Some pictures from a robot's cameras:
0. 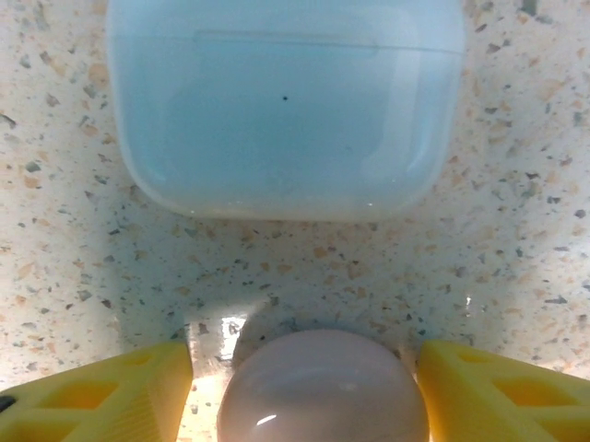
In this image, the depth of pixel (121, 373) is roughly 73 millimeters.
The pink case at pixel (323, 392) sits 75 millimeters from the camera.
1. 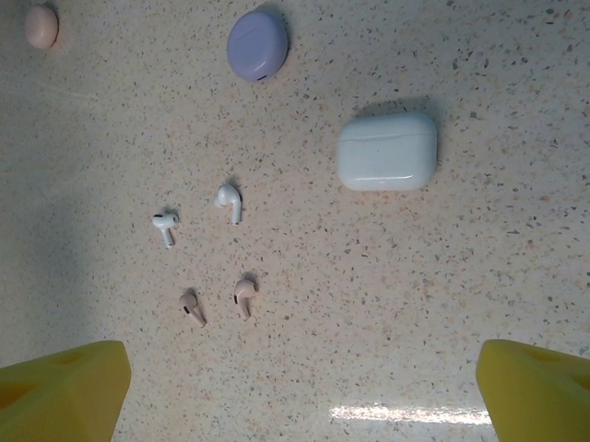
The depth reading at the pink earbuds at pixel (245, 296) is 279 millimeters.
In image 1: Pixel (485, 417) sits 200 millimeters from the camera.
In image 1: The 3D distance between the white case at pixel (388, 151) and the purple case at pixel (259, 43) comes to 126 millimeters.
